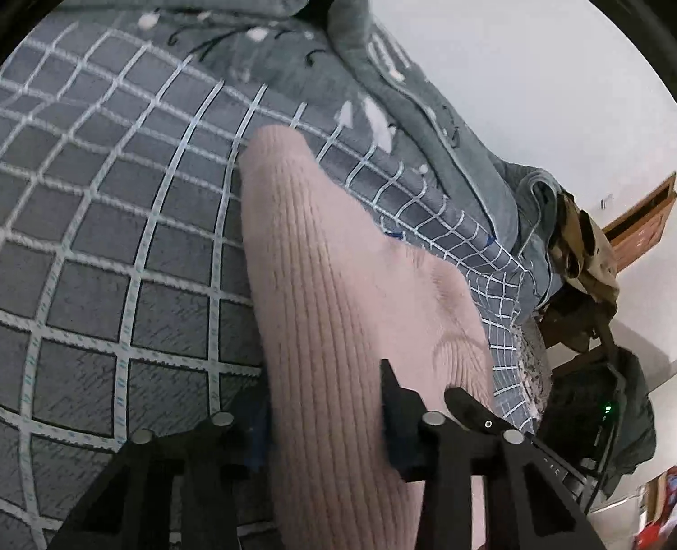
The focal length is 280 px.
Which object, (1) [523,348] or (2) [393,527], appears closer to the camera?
(2) [393,527]

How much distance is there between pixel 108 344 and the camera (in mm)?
81

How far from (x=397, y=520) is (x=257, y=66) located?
1.056 ft

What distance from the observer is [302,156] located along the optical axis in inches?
6.51

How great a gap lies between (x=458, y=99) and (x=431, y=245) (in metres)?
0.50

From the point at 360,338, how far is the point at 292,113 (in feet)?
0.73

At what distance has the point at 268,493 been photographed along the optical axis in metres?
0.09

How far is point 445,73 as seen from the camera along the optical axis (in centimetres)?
52.6

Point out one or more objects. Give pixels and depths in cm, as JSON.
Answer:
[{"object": "rumpled grey blanket", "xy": [421, 95], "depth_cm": 33.4}, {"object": "white grid", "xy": [99, 260], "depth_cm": 9.3}, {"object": "pink ribbed knit garment", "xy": [331, 261], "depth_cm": 11.9}]

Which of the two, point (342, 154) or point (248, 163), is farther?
point (342, 154)

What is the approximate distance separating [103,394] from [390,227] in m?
0.30

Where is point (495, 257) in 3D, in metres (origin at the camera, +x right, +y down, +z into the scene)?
(0.271, -0.034, 0.423)

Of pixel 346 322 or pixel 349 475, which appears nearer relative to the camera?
pixel 349 475

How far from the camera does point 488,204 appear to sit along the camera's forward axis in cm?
41.5

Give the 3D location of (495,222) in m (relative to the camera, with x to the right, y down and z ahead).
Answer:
(0.282, -0.098, 0.436)

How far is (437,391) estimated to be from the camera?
16.1 centimetres

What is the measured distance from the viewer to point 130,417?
2.89 inches

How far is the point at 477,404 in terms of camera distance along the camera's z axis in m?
0.16
